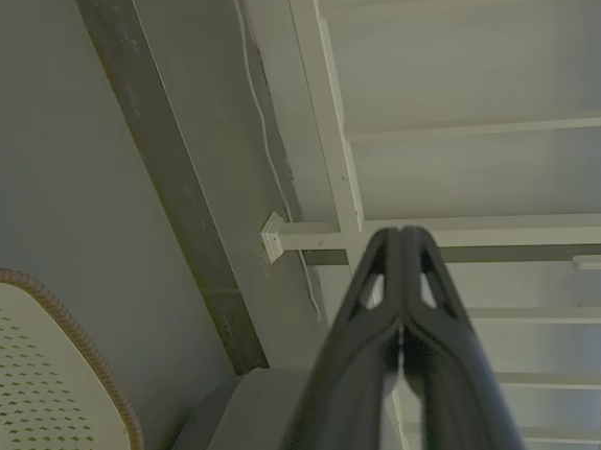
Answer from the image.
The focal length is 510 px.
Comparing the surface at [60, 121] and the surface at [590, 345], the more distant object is the surface at [590, 345].
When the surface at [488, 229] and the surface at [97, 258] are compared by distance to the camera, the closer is the surface at [97, 258].
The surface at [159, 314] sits 0.80 m from the camera.
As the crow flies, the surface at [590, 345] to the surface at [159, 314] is 0.94 m.
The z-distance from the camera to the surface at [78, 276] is 0.66 m.
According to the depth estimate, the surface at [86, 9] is 0.66 m from the camera.
